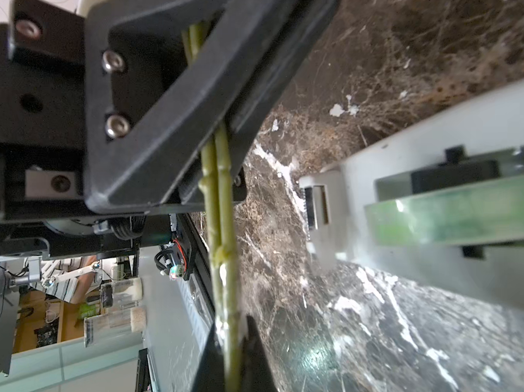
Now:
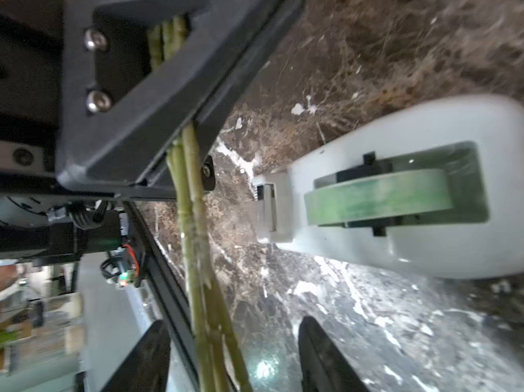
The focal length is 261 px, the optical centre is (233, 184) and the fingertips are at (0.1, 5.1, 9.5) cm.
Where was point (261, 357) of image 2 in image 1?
[301, 367]
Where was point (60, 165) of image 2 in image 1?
[87, 192]
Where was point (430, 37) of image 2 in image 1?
[503, 19]
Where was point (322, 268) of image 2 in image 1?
[365, 285]
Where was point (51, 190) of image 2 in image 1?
[87, 212]
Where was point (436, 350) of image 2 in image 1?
out of view
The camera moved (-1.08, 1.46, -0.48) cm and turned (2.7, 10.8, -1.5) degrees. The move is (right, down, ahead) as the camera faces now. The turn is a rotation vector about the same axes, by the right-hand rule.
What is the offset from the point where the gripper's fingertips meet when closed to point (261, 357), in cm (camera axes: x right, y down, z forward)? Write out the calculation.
Same point in image 1: (301, 367)
Lens distortion: small
With the camera's turn undone = (301, 367) rotated by (-2.7, -10.8, 1.5) degrees = (247, 381)
Shift in y = 381 - 357 = 24 px
Pixels from centre = 381 - 184 = 197 px
Depth = (focal length * move down - pixels from centre * move ahead) / shift = (261 * 1.46 - 197 * (-0.48)) / 24 = (381.06 - (-94.56)) / 24 = 475.62 / 24 = 19.8 cm
Right of the camera ~ 2.1 cm
Down from the camera ~ 12.3 cm
From the fingertips = (right, down, depth) - fingertips = (2.1, 12.3, 19.8) - (0.1, 5.1, 9.5) = (2.0, 7.2, 10.3) cm
Is that point where the fingertips would close? no
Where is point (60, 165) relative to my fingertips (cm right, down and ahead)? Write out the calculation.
Same point in image 1: (87, 192)
Lens distortion: small
With the camera's turn undone = (87, 192) rotated by (-2.7, -10.8, 1.5) degrees = (13, 201)
Shift in x = 13 - 60 = -47 px
Pixels from centre = 13 - 233 = -220 px
Depth = (focal length * move right - pixels from centre * move ahead) / shift = (261 * (-1.08) - (-220) * (-0.48)) / (-47) = (-281.88 - 105.6) / (-47) = -387.48 / (-47) = 8.2 cm
Right of the camera = (x - centre x) * depth / focal length = (60 - 233) * 8.2 / 261 = -5.4 cm
Down from the camera = (y - centre y) * depth / focal length = (165 - 184) * 8.2 / 261 = -0.6 cm
From the fingertips = (right, down, depth) - fingertips = (-5.4, -0.6, 8.2) - (0.1, 5.1, 9.5) = (-5.5, -5.7, -1.3) cm
Is that point where the fingertips would close? no
